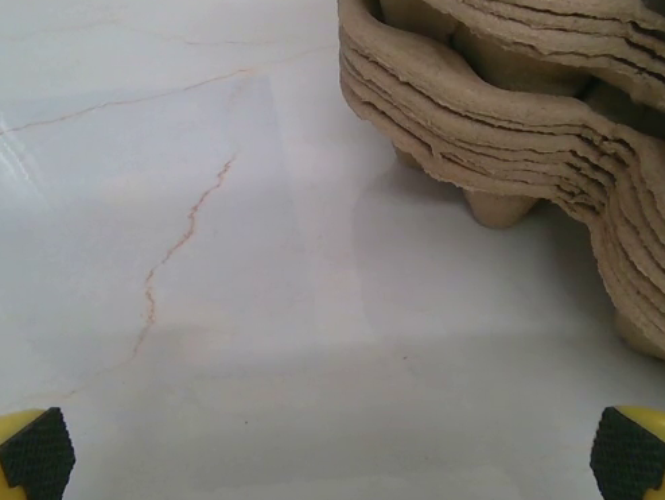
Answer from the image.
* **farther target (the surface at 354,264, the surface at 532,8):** the surface at 354,264
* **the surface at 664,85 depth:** 10.8 cm
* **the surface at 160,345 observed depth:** 17.8 cm
